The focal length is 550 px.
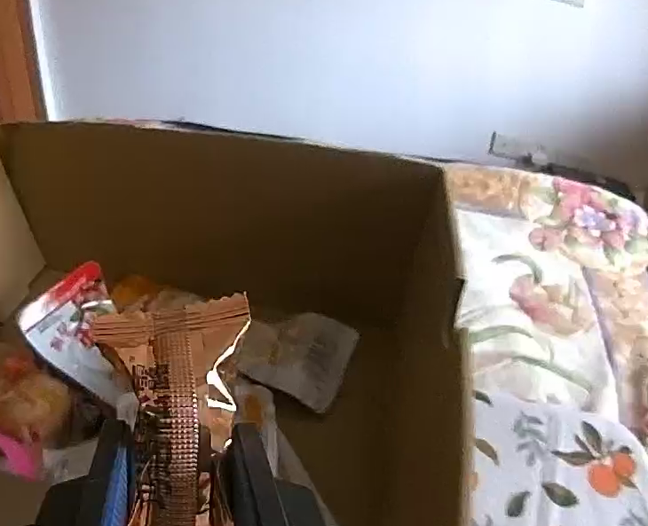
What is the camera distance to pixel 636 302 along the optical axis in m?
0.88

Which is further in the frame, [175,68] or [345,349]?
[175,68]

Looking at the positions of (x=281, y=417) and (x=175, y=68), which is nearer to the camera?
(x=281, y=417)

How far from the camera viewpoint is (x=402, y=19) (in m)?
1.72

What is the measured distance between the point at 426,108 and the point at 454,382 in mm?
1839

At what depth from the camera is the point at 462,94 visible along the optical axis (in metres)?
1.84

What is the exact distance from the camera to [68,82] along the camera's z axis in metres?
2.02

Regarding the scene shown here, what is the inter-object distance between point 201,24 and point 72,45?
1.878ft

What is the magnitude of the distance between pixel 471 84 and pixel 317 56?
1.810ft

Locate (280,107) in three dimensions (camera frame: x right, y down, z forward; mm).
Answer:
(-146, -576, 1978)

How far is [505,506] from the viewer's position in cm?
27.0

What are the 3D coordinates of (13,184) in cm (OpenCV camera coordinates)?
(-21.9, -6.0, 34.4)

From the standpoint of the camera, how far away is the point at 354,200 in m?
0.32

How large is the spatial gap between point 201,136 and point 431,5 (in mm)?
1638

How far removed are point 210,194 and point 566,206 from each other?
38.38 inches

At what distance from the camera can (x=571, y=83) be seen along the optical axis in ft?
5.68

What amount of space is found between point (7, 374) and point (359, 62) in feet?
5.82

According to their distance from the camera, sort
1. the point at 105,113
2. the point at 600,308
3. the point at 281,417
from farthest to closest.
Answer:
1. the point at 105,113
2. the point at 600,308
3. the point at 281,417

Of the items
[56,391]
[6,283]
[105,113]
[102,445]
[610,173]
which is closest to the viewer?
[102,445]

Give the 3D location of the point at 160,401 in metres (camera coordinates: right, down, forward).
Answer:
(-0.033, 0.029, 0.106)

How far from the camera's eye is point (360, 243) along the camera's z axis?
1.092 feet

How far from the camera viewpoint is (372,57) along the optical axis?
1.82m

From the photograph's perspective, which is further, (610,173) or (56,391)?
(610,173)
